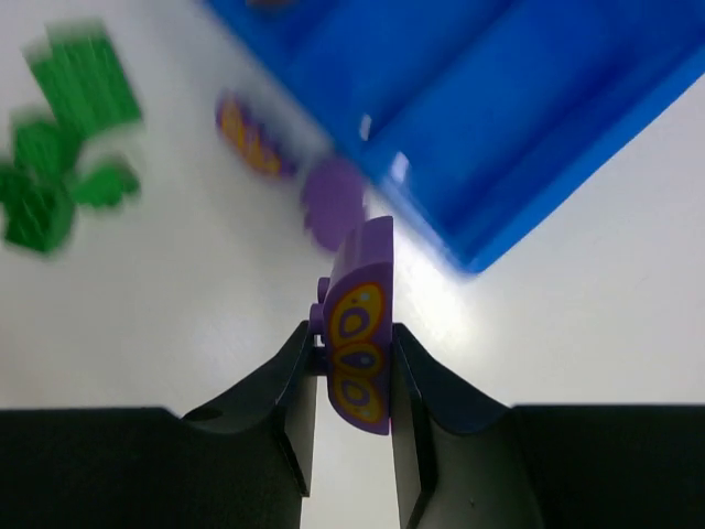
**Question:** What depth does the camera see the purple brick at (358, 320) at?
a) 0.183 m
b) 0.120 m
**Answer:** b) 0.120 m

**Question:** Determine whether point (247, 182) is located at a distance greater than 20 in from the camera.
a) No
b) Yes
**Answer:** a) No

